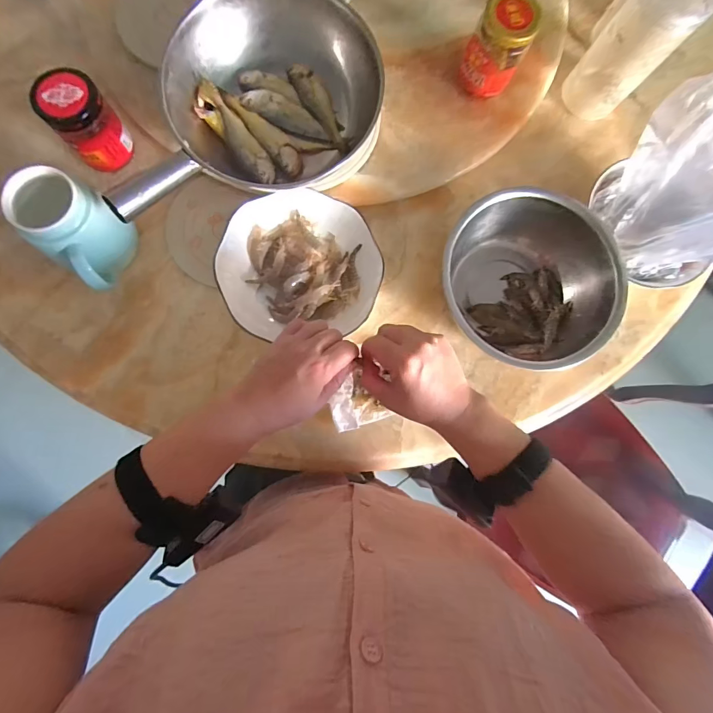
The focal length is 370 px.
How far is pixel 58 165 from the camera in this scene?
0.464 metres

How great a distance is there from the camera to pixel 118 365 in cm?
44.7

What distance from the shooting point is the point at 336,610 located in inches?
8.24

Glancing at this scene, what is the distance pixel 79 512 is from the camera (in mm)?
265

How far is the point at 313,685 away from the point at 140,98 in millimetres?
619

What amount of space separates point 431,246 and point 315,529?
0.380 m

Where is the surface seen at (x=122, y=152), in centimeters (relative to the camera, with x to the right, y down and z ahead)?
(-29.1, -25.5, 44.9)

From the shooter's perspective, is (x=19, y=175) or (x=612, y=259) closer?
(x=19, y=175)

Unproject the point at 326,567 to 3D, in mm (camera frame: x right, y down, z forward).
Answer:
(-19, 130, 236)

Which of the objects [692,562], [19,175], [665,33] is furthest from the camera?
[692,562]

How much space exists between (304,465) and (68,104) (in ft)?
1.574

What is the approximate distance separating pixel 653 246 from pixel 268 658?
0.532 meters

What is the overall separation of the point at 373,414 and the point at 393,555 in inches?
8.49

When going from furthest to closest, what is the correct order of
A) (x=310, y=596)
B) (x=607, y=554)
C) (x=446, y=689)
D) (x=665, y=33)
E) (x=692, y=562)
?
(x=692, y=562) > (x=665, y=33) > (x=607, y=554) > (x=310, y=596) > (x=446, y=689)

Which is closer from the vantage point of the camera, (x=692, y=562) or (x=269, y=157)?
(x=269, y=157)

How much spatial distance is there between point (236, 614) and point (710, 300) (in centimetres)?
141.5

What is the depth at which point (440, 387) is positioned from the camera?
327mm

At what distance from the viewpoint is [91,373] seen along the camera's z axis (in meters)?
0.445

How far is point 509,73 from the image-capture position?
18.02 inches

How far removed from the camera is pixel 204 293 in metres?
0.460

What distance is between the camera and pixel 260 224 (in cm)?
45.5

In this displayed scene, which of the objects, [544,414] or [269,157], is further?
[544,414]

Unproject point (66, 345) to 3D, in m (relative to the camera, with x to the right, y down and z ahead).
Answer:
(-0.352, -0.014, 0.442)
